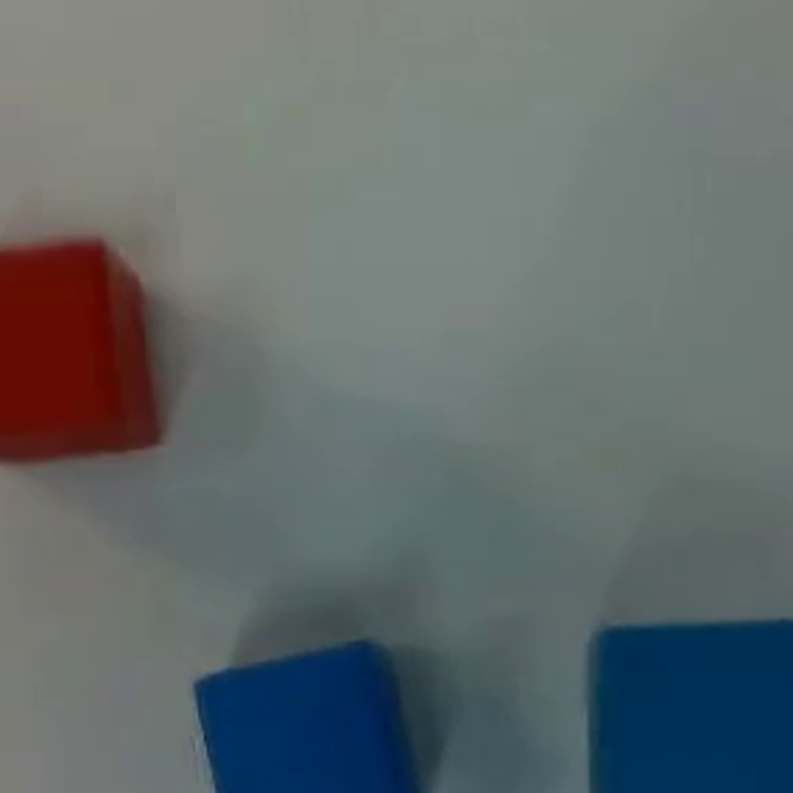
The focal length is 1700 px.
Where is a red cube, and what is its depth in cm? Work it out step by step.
Pixel: (37, 347)
Opposite edges: (27, 245), (54, 458)
Span in the image = sqrt((54 - 27)**2 + (458 - 245)**2) = 215 px
True span ~ 3.5 cm
Distance = focal length * true span / span in the image = 1700 * 3.5 / 215 = 27.7 cm
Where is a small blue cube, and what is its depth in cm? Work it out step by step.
Pixel: (308, 744)
Opposite edges: (210, 768), (406, 723)
Span in the image = sqrt((406 - 210)**2 + (768 - 723)**2) = 201 px
True span ~ 3.1 cm
Distance = focal length * true span / span in the image = 1700 * 3.1 / 201 = 26.2 cm
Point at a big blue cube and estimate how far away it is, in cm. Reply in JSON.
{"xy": [783, 791], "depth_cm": 23.8}
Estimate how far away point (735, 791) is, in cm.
23.8
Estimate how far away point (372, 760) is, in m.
0.261
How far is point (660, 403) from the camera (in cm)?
29.6
